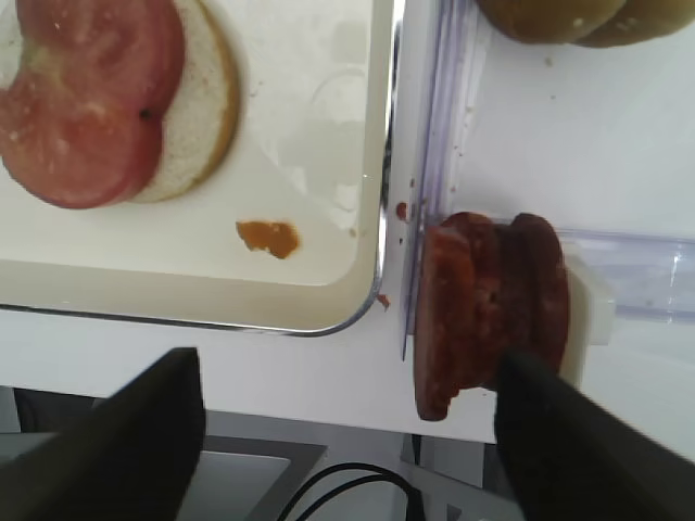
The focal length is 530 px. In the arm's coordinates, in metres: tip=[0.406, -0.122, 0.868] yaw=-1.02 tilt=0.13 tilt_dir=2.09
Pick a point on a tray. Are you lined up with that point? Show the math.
Tray: pixel (172, 261)
Spot straight below the gripper: (376, 256)
Gap right in the image ≈ -0.088 m
Gap up in the image ≈ -0.015 m
Image right, in the arm's axes = (cos(yaw), sin(yaw)) = (cos(-1.02), sin(-1.02)) = (0.523, -0.852)
Image up, in the arm's axes = (-sin(yaw), cos(yaw)) = (0.852, 0.523)
Move = gap right × image right + gap up × image up = -0.088 × (0.523, -0.852) + (-0.015) × (0.852, 0.523) = (-0.059, 0.067) m
New position = tip + move = (0.406, -0.122) + (-0.059, 0.067) = (0.347, -0.055) m
Length of the move = √((-0.059)² + 0.067²) = 0.089 m
Lined up (within 0.02 m)? 0.089 ≥ 0.02, so no
